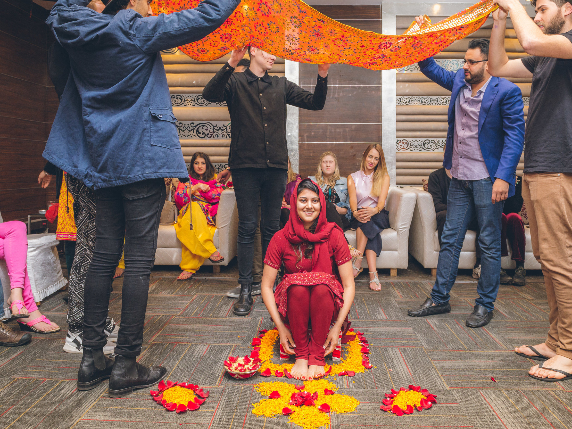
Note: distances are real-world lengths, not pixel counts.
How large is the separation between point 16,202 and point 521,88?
5.75 metres

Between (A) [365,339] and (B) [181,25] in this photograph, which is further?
(A) [365,339]

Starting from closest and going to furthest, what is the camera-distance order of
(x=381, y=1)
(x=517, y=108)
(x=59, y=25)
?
1. (x=59, y=25)
2. (x=517, y=108)
3. (x=381, y=1)

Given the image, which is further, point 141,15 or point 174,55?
point 174,55

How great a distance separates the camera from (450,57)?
4318 mm

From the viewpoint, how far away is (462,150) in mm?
2356

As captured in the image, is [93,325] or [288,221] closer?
[93,325]

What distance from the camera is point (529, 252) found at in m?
3.38

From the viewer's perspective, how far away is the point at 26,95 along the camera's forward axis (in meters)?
4.21

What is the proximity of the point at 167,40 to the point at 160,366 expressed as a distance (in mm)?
1375

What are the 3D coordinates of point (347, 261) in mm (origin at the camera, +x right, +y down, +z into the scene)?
(300, 229, 1884)

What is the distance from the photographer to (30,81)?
426 centimetres

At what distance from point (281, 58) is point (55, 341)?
357cm

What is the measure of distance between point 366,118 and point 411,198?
4.48 feet

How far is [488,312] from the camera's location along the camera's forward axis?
235 centimetres

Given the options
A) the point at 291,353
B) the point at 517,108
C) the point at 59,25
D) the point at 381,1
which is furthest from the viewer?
the point at 381,1

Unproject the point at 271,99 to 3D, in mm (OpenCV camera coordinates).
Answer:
(-94, -755, 2526)

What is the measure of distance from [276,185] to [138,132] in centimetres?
122

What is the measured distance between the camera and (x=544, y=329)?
2.26m

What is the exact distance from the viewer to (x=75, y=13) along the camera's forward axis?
1329 mm

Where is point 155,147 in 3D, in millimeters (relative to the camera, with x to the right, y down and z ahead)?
(-497, -254, 1450)

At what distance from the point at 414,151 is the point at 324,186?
56.0 inches

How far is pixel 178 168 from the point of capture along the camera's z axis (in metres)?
1.50
